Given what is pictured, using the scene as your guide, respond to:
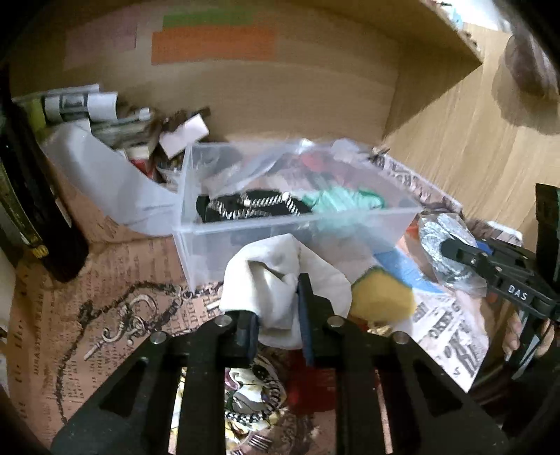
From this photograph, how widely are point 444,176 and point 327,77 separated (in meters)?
0.315

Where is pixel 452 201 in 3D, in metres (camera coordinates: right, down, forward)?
(0.354, -0.051, 0.337)

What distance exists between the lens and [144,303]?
163 mm

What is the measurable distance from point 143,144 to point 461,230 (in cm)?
39.0

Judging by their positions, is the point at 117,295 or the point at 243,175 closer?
the point at 117,295

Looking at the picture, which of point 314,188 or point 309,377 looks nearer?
point 309,377

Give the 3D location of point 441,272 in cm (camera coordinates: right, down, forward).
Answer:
(16.0, 4.6, 16.5)

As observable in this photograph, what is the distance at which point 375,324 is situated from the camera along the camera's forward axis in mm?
174

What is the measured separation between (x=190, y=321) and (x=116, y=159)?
0.210 meters

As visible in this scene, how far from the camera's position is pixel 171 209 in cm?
26.0

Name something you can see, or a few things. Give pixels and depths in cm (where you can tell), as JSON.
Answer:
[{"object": "yellow sponge", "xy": [381, 294]}, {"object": "patterned fabric", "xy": [251, 391], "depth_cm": 10.6}, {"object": "white cloth", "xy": [276, 276], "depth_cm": 10.6}, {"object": "bagged sock", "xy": [437, 245], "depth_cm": 17.2}, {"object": "dark bottle", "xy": [32, 209]}, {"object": "clear plastic bin", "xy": [364, 224]}]

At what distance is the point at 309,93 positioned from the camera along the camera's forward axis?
14.27 inches

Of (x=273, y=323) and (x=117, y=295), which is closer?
(x=273, y=323)

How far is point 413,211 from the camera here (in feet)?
0.688

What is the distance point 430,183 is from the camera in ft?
1.253

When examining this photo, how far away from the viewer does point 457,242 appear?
0.156m

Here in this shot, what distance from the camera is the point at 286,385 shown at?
0.123 metres

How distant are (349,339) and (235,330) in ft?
0.143
